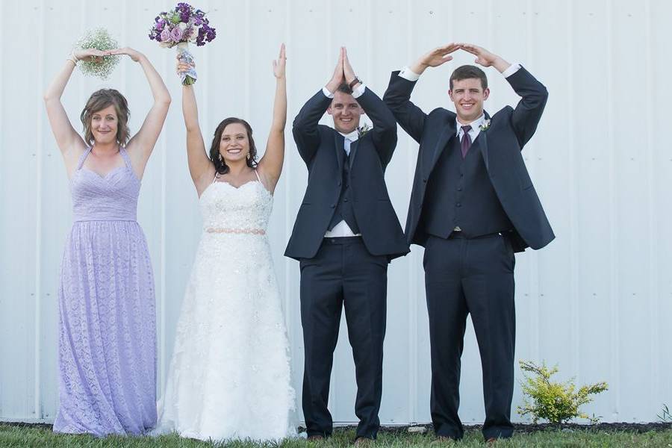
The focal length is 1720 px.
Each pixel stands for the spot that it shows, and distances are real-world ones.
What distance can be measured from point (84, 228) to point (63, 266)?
0.74 ft

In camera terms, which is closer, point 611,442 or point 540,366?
point 611,442

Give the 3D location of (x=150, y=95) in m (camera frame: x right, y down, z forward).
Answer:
(-1.16, -0.81, 10.78)

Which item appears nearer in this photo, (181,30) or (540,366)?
(181,30)

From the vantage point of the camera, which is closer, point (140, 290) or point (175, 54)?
point (140, 290)

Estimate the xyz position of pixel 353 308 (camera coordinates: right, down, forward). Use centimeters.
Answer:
(9, 42, 852)

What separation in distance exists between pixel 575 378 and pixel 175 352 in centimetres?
284

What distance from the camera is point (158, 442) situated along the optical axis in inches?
315

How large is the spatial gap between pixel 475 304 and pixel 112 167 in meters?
2.06

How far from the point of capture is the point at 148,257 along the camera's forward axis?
29.6 feet

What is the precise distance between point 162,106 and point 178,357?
4.41ft

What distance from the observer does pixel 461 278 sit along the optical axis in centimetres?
838

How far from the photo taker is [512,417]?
1071cm

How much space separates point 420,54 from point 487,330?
9.85 ft

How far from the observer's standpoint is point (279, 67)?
8.99 m

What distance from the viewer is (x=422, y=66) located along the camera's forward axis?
873cm

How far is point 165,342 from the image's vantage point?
34.9 ft

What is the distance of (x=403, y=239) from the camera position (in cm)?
866

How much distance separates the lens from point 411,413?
10.6 metres

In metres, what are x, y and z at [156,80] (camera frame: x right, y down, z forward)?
(-0.96, -0.77, 9.20)

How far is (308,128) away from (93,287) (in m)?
1.35
